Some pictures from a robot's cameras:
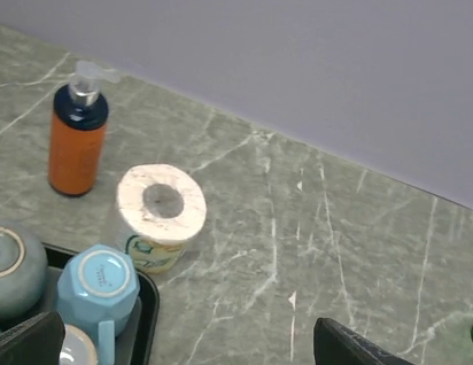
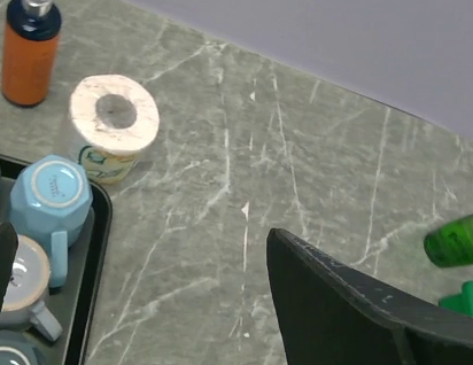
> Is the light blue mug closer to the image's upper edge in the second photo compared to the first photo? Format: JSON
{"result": "yes"}
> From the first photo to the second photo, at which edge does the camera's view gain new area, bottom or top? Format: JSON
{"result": "bottom"}
